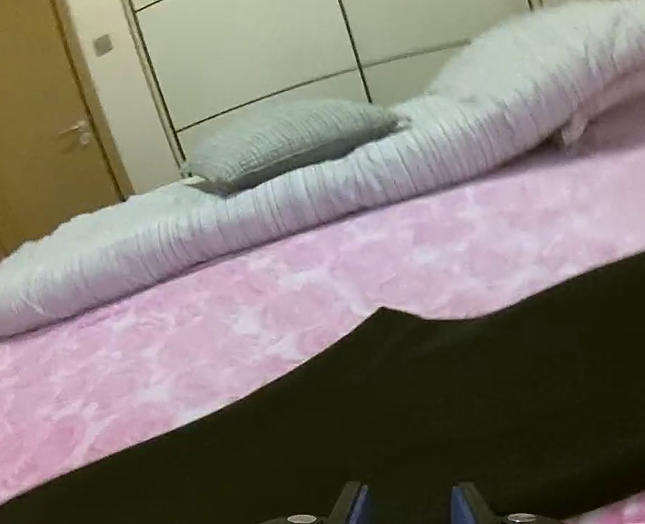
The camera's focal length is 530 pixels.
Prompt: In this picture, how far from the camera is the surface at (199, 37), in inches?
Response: 88.4 in

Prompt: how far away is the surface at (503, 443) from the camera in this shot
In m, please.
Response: 0.301 m

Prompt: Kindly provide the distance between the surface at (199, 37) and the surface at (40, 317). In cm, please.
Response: 164.4 cm

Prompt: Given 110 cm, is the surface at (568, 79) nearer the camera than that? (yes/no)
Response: Yes

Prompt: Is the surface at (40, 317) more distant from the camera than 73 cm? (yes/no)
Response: Yes

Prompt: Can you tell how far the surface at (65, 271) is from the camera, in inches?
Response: 40.9 in

